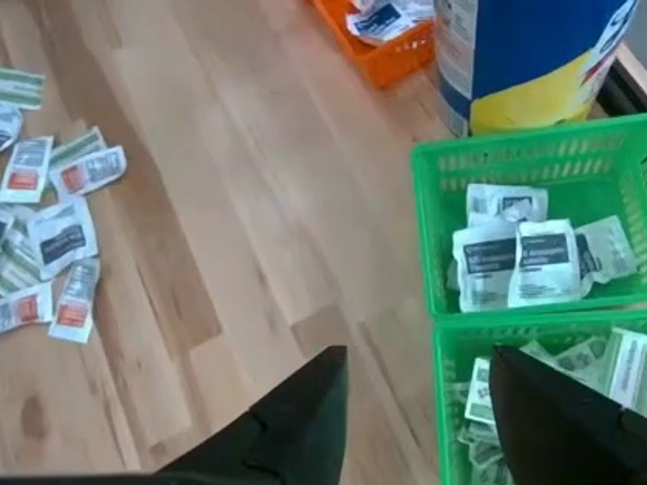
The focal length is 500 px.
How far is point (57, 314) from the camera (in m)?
0.373
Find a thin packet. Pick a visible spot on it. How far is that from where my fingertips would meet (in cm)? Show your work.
Where the fingertips would meet: at (426, 361), depth ~ 10.9 cm
Thin packet: at (71, 323), depth ~ 37.0 cm
Forward = object depth - fingertip depth = 37.0 - 10.9 = 26.1 cm
Right of the fingertips ~ -24.0 cm
Down from the fingertips ~ 1.7 cm
Distance = sqrt(forward**2 + right**2 + down**2) = sqrt(26.1**2 + (-24.0)**2 + 1.7**2) = 35.5 cm
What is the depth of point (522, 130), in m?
0.308
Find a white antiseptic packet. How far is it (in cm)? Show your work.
Location: (62, 226)
Edges: (32, 246), (93, 227)
Size in the image = sqrt((93 - 32)**2 + (246 - 227)**2) = 64 px
True size ~ 5.1 cm
Distance = focal length * true size / size in the image = 500 * 5.1 / 64 = 39.8 cm
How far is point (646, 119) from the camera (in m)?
0.297
